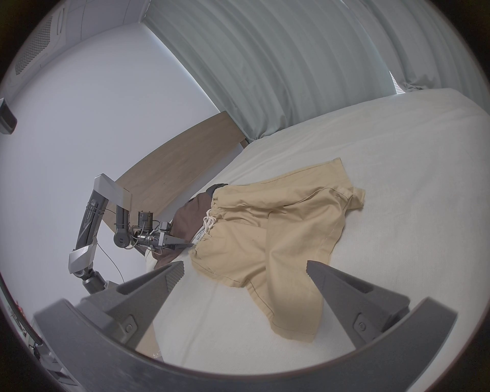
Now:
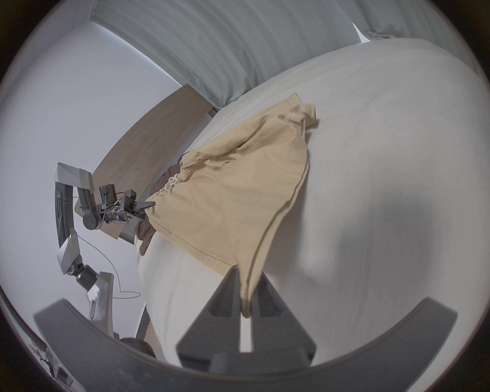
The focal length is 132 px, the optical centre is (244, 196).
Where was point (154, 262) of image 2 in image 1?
[172, 293]
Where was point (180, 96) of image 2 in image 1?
[217, 121]
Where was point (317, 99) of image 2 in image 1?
[361, 175]
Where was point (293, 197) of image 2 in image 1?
hidden
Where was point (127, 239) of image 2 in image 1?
[139, 248]
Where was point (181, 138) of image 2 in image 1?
[211, 163]
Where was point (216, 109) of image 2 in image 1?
[248, 140]
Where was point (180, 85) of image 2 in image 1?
[218, 110]
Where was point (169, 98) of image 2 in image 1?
[207, 121]
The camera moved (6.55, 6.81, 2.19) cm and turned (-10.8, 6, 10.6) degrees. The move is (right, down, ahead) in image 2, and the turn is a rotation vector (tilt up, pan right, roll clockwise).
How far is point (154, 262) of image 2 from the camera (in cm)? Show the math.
Same point in image 1: (172, 293)
Lens distortion: too large to triangulate
Depth by eye ≈ 30.8 cm
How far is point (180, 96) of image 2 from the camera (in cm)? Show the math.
Same point in image 1: (217, 121)
Lens distortion: too large to triangulate
Depth by eye ≈ 101.1 cm
